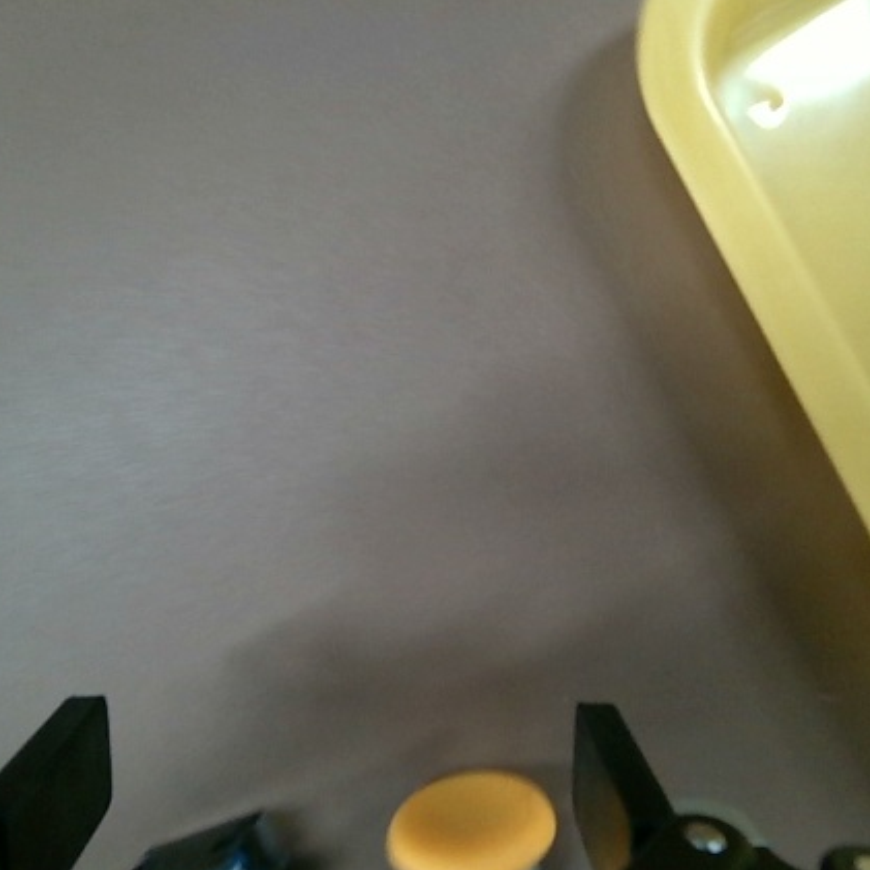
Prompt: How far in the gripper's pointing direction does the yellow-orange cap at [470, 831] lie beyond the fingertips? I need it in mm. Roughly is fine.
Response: 14

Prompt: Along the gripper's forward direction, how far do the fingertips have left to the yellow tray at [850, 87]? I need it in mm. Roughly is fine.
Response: 44

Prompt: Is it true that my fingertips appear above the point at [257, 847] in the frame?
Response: yes

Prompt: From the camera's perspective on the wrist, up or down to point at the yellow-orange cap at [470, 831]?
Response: down

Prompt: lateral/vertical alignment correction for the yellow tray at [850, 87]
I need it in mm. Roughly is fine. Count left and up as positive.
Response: [-120, +139]

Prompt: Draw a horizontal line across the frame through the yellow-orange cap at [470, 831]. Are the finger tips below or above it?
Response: above

